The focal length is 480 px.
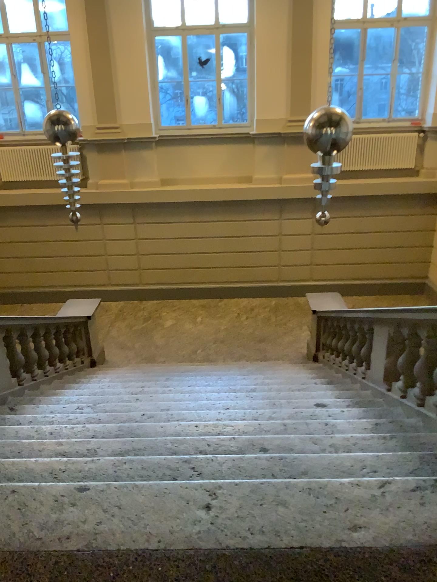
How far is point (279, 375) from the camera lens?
4.99 metres

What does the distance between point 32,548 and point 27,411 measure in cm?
204

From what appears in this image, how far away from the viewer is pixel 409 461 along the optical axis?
233cm

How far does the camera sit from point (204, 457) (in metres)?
2.50

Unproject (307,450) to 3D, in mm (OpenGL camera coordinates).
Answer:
(473, -873, -2539)

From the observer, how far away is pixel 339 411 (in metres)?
3.40

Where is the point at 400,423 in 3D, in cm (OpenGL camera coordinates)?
(114, -86, -300)

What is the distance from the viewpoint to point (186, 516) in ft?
6.23

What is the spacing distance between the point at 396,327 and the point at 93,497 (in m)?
2.64

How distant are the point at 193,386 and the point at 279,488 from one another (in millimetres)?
2679

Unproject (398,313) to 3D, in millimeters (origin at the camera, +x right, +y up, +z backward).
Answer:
(1308, -211, -3488)

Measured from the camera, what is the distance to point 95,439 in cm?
286

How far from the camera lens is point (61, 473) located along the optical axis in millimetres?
2285

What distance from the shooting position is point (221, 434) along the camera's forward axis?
294cm

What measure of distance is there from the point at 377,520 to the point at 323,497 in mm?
225

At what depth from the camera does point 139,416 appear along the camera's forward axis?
3.48 m
